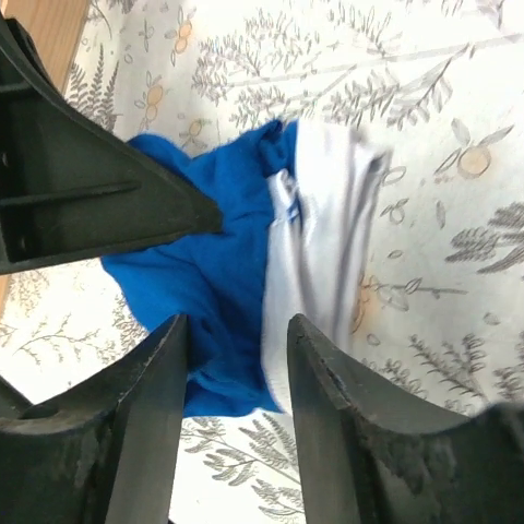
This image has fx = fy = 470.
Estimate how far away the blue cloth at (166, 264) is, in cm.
18.9
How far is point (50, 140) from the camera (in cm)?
16.5
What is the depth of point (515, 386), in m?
0.131
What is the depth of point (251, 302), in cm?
17.7
